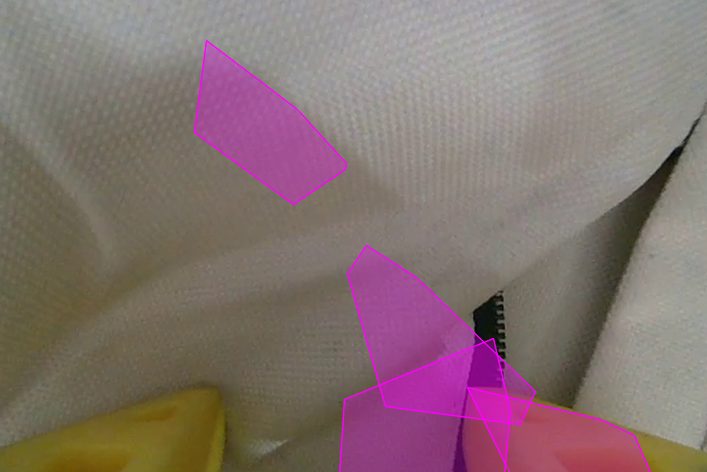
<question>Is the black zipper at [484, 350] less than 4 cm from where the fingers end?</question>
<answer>yes</answer>
